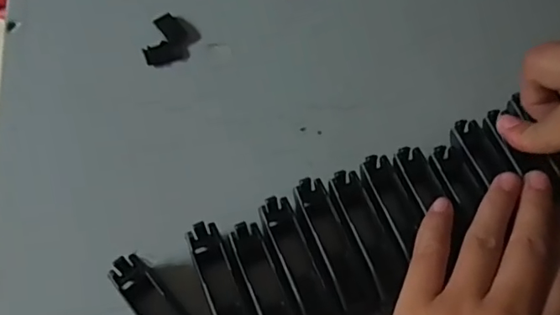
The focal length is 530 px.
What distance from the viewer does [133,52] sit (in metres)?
0.307

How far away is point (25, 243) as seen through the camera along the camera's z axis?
0.899ft

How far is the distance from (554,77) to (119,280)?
218 mm

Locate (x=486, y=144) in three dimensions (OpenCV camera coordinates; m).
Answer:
(0.110, -0.007, 0.275)

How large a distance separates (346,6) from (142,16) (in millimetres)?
124

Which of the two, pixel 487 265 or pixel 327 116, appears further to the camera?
pixel 327 116

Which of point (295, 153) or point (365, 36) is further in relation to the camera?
point (365, 36)

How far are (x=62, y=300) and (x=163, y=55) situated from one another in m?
0.141

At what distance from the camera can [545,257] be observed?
0.727ft

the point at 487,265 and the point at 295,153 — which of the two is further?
the point at 295,153

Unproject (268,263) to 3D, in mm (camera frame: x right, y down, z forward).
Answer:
(-5, 49, 249)

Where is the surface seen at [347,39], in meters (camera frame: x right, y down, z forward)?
(0.041, -0.072, 0.319)

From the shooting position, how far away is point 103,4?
321mm

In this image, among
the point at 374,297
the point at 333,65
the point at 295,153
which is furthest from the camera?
the point at 333,65

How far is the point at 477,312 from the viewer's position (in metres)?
0.206

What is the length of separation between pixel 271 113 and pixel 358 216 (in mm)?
80

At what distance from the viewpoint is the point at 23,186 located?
27.7 cm

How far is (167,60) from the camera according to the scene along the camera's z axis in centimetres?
30.8

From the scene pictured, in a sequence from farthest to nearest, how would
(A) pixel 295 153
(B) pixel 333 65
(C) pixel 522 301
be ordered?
(B) pixel 333 65 → (A) pixel 295 153 → (C) pixel 522 301

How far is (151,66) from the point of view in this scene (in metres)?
0.305

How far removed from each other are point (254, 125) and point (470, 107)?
0.121 meters

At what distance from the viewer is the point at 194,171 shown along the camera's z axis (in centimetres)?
28.5

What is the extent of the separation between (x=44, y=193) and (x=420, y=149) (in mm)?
194
